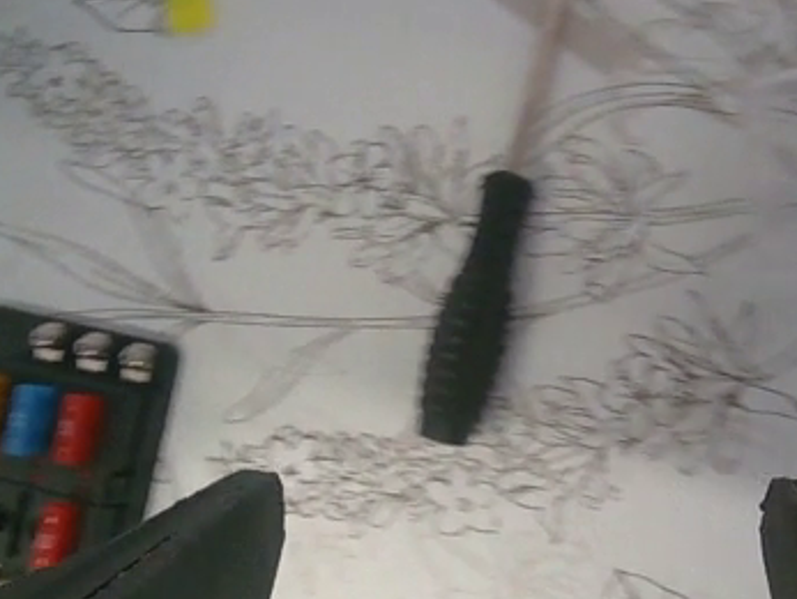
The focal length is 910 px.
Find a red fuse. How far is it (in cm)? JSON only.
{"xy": [79, 415], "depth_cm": 24.5}
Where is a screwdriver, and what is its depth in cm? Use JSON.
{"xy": [468, 342], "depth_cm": 23.5}
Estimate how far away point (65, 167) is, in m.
0.280
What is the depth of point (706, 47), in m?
0.248
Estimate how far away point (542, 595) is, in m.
0.245
